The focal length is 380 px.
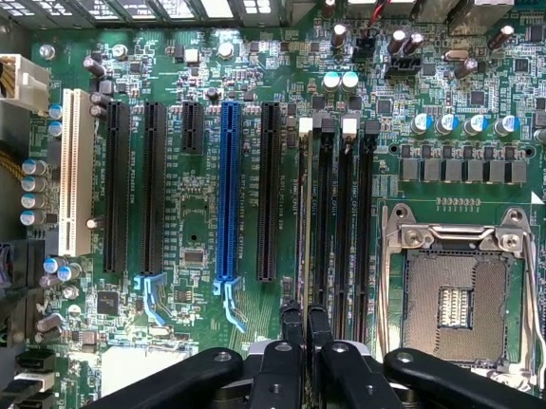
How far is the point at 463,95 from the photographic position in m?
0.188

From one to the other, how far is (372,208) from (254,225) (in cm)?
6.1

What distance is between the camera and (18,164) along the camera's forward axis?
20.0cm

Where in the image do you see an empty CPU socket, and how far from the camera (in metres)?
(462, 299), 0.184 metres

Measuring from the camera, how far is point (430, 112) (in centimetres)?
18.9

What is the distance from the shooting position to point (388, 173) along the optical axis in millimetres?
190

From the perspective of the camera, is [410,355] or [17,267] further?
[17,267]

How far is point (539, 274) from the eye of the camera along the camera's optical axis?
0.183m

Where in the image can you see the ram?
(304, 219)

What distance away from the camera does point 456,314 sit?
185 mm

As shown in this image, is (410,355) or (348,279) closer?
(410,355)

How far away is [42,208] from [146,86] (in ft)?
0.287

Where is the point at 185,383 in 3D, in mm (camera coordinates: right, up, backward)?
(-21, -43, -88)

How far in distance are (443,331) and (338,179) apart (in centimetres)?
9.3

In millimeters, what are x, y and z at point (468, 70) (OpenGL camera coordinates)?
(94, 64, -180)

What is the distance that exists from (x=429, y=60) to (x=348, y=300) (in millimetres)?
129

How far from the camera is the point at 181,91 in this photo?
0.657 ft

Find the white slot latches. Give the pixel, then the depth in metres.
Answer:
(306, 127), 0.176 metres

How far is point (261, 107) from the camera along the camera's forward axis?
19.5 centimetres

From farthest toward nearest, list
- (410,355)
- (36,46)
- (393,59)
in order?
(36,46) → (393,59) → (410,355)
